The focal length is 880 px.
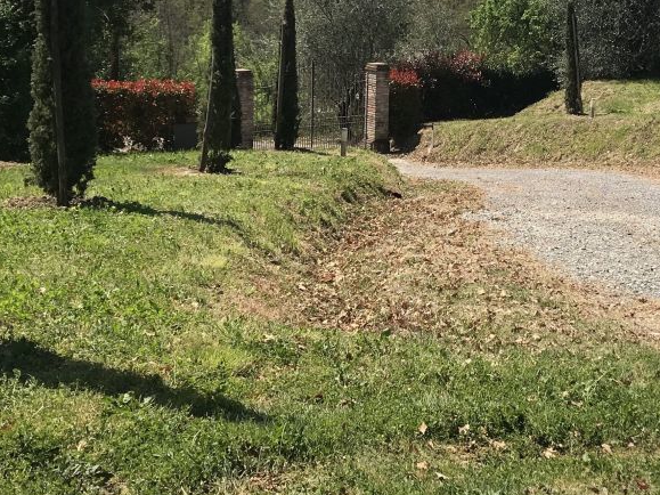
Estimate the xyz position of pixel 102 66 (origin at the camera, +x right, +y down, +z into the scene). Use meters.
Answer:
(-8.12, -6.54, 32.08)

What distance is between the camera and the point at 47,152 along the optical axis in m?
12.8

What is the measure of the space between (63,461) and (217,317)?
3291mm

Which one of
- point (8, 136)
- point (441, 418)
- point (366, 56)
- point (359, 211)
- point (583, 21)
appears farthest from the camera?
point (366, 56)

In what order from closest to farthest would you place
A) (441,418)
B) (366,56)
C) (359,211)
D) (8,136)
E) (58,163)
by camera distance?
1. (441,418)
2. (58,163)
3. (359,211)
4. (8,136)
5. (366,56)

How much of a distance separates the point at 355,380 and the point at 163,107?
54.7ft

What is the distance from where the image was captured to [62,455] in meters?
5.58

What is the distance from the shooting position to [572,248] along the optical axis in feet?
43.2

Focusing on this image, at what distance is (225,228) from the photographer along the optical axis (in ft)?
38.9

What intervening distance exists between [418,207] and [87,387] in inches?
451

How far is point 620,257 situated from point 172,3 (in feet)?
171

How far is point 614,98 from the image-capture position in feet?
98.9

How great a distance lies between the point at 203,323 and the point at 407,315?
2.35 meters

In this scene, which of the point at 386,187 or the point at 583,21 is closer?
the point at 386,187

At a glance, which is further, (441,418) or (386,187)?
(386,187)

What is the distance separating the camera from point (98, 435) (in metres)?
5.85

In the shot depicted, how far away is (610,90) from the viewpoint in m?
30.8

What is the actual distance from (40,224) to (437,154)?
63.7 ft

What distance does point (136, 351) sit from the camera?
7.46 metres

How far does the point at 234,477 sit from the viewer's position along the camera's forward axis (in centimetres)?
553

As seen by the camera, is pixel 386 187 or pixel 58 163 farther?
pixel 386 187

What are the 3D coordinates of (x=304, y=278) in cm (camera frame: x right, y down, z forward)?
(-29, 38, 1129)

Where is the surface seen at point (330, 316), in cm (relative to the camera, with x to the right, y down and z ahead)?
(2, 73, 968)
